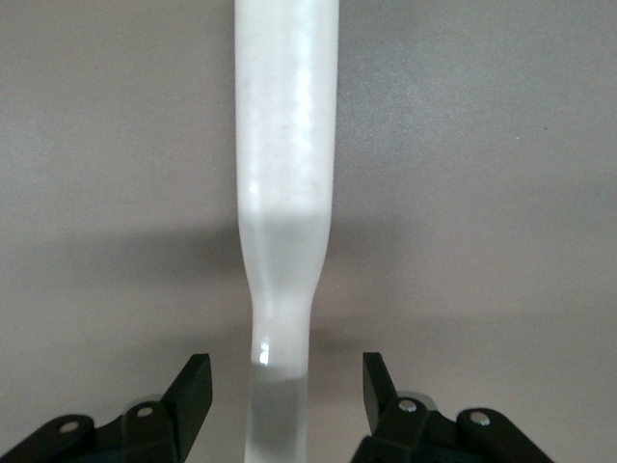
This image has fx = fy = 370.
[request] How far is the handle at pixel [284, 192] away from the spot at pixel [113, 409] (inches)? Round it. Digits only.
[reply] 7
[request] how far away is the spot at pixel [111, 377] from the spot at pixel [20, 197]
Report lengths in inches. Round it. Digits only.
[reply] 4
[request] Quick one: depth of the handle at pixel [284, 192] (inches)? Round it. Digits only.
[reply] 6
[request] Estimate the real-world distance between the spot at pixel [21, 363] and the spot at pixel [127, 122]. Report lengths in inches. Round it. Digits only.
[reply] 6
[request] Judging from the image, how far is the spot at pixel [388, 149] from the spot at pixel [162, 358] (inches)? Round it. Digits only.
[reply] 7
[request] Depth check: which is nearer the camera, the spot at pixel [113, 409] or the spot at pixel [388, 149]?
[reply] spot at pixel [388, 149]
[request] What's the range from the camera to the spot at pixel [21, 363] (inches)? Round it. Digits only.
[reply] 8
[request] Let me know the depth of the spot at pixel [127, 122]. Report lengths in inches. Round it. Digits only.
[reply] 7
